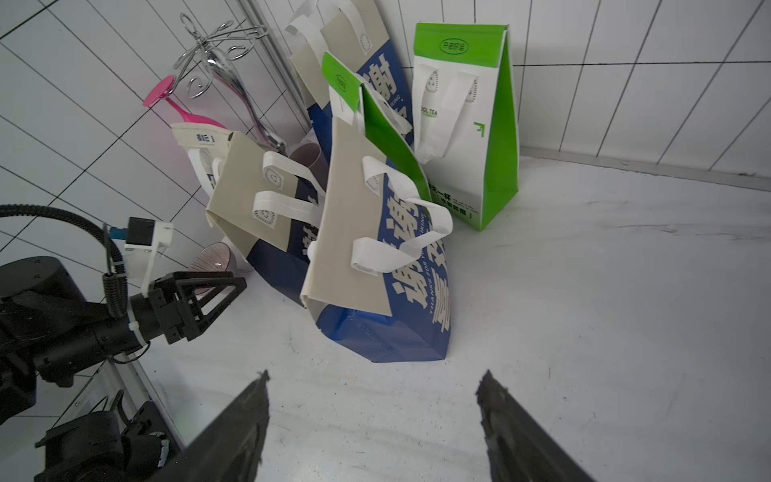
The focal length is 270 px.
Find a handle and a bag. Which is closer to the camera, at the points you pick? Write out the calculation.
Handle: pixel (376, 256), depth ≈ 23.8 cm
Bag: pixel (467, 146), depth ≈ 35.1 cm
Depths: 23.8 < 35.1
Answer: handle
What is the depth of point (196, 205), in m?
0.682
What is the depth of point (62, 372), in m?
0.290
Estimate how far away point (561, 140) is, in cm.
48.2
